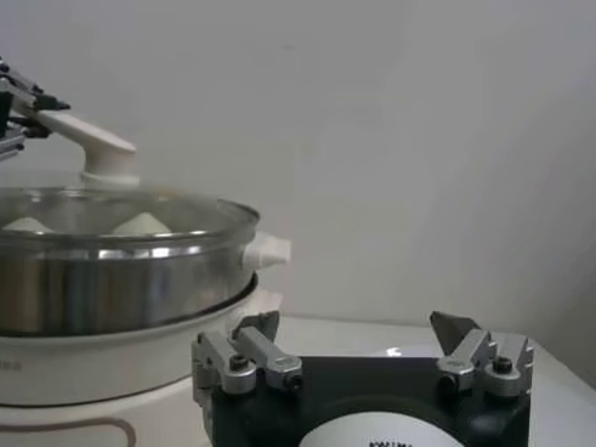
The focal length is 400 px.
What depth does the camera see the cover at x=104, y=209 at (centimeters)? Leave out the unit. 52.5
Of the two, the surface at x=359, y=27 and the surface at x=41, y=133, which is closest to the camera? surface at x=41, y=133
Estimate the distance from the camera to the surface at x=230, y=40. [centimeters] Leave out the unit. 65.6
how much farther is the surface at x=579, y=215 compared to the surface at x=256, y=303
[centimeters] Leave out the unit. 27.8
